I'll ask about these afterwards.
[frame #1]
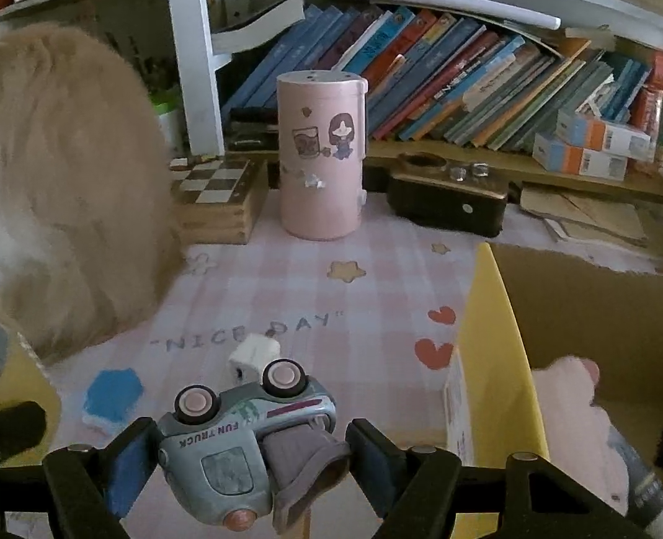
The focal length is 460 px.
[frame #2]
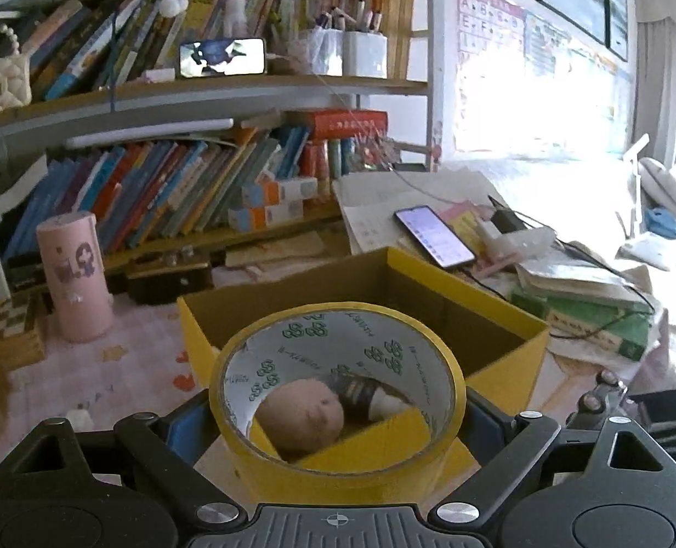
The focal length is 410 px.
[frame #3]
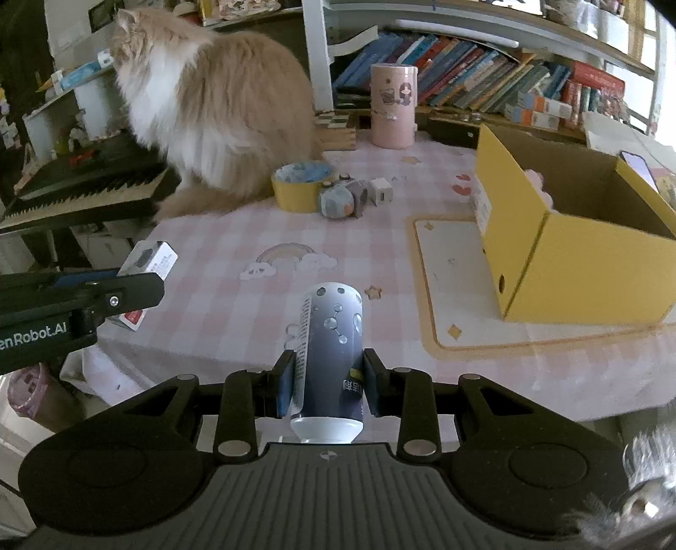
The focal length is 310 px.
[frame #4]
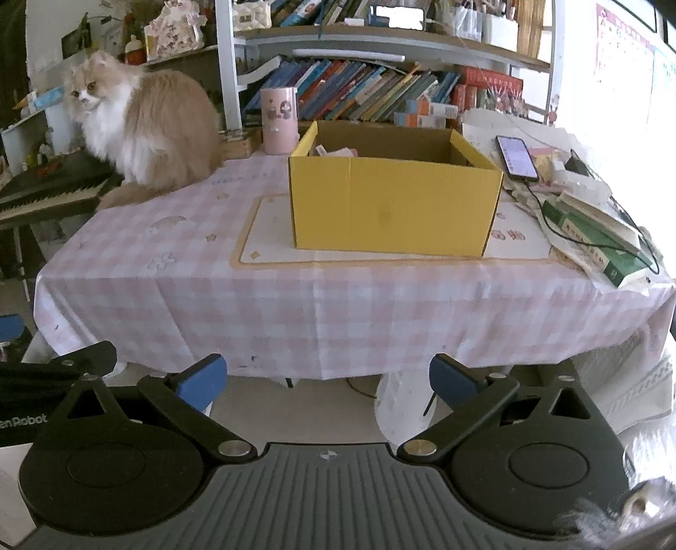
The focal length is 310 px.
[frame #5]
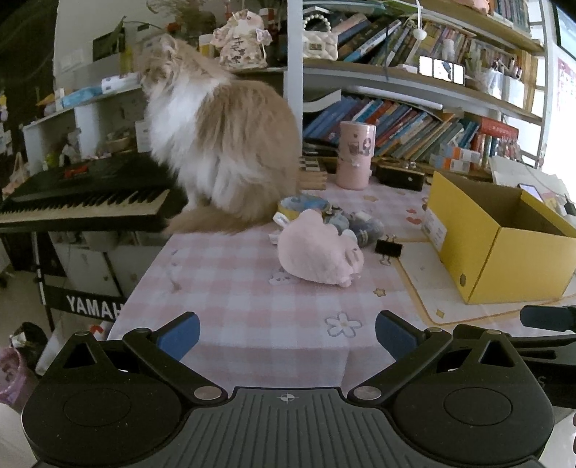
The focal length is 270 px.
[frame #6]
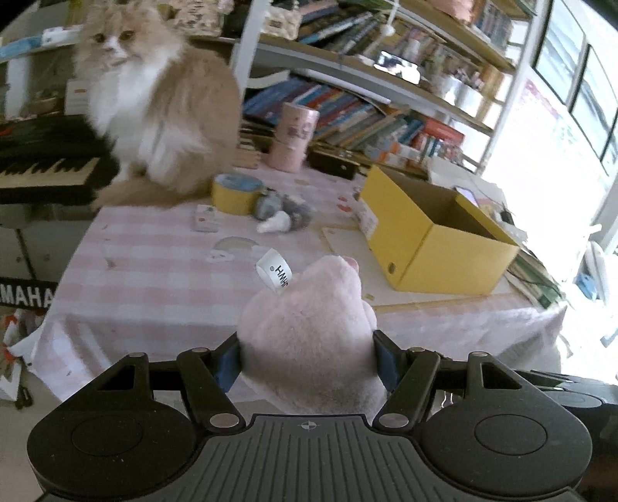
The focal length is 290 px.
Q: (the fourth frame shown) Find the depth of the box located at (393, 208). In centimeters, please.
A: 33.6cm
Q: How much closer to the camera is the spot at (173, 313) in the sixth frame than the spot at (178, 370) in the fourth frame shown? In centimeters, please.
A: 20.4cm
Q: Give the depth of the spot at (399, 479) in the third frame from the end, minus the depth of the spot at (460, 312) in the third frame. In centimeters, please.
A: -22.0cm
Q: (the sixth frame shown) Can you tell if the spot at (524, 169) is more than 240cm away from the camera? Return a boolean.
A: false
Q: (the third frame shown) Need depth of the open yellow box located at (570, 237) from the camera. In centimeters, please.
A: 17.8cm
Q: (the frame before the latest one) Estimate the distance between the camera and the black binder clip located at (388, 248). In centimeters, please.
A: 39.5cm
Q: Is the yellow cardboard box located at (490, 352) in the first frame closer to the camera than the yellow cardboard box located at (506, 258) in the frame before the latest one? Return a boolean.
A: true
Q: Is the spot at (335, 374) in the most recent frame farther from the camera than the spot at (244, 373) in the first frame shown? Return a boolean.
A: false
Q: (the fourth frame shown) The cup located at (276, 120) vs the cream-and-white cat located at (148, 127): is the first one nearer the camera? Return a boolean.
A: false
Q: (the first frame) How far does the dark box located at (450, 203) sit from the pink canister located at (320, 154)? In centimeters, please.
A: 15.4cm
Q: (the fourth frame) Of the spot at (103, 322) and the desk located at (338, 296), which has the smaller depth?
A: the desk located at (338, 296)
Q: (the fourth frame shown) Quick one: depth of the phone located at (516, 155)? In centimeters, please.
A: 56.7cm
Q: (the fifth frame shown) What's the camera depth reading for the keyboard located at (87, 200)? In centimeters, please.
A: 57.8cm
